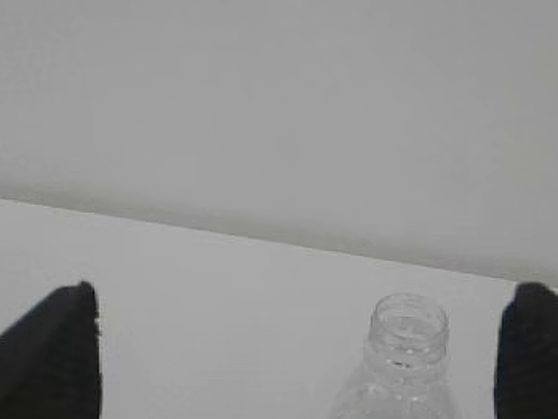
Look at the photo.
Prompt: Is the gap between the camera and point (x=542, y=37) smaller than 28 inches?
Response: yes

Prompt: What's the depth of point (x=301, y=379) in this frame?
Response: 20.3 inches

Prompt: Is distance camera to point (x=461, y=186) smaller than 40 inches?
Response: yes

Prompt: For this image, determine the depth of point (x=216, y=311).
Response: 22.4 inches

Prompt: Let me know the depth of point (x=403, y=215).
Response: 24.2 inches

